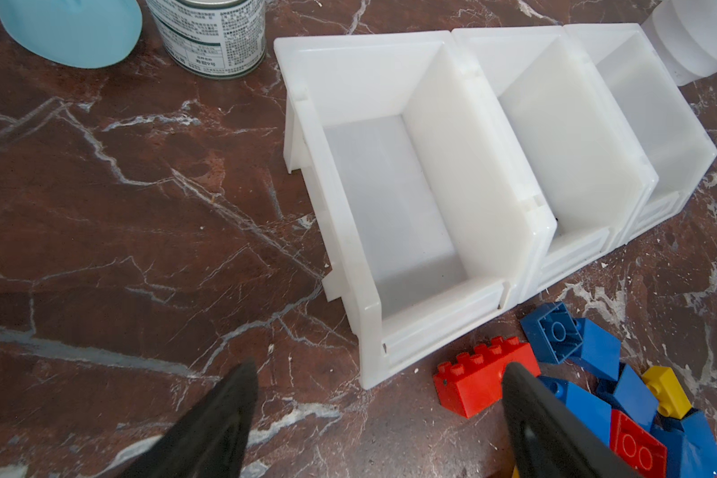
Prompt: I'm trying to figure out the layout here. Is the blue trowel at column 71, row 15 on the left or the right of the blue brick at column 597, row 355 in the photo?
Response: Left

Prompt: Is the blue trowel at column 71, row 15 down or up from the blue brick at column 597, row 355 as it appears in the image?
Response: Up

